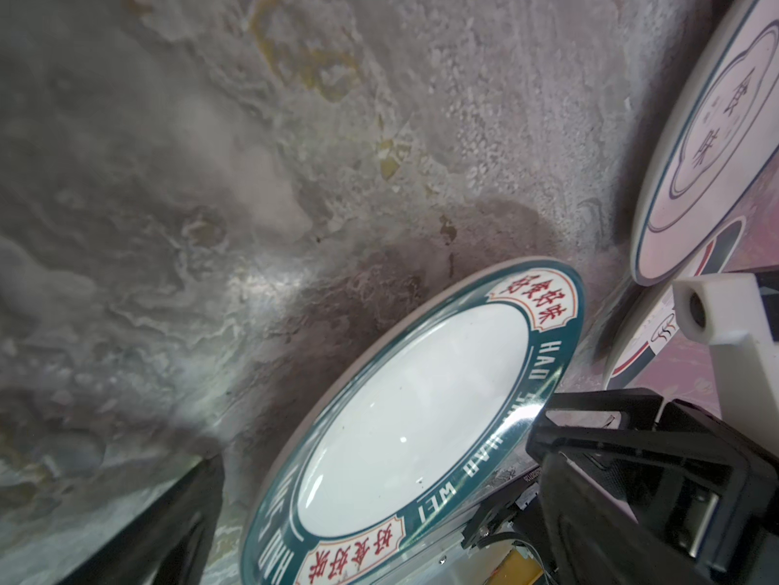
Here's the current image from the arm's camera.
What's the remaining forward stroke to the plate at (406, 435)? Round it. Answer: 4 centimeters
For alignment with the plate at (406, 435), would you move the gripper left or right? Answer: Right
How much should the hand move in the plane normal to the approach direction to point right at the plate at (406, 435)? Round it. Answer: 1 centimeter to the right and 3 centimeters down
